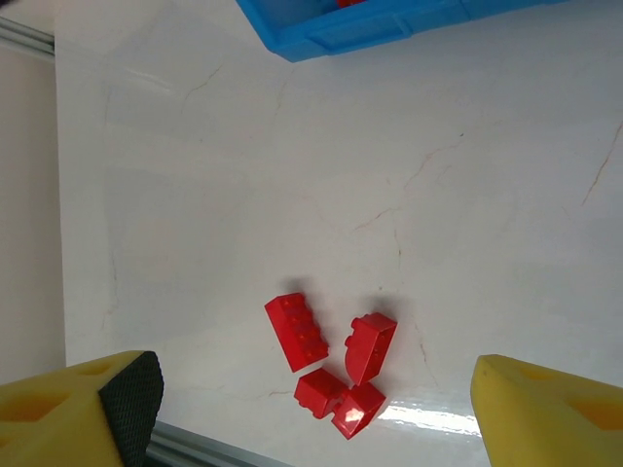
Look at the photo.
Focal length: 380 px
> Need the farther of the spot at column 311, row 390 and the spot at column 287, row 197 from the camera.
The spot at column 287, row 197
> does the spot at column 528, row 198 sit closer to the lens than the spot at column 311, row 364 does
Yes
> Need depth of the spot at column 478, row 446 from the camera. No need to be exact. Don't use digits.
Twenty-six centimetres
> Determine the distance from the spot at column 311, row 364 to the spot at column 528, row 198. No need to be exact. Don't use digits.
Twenty-two centimetres
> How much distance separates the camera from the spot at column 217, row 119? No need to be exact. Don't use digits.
Forty-three centimetres
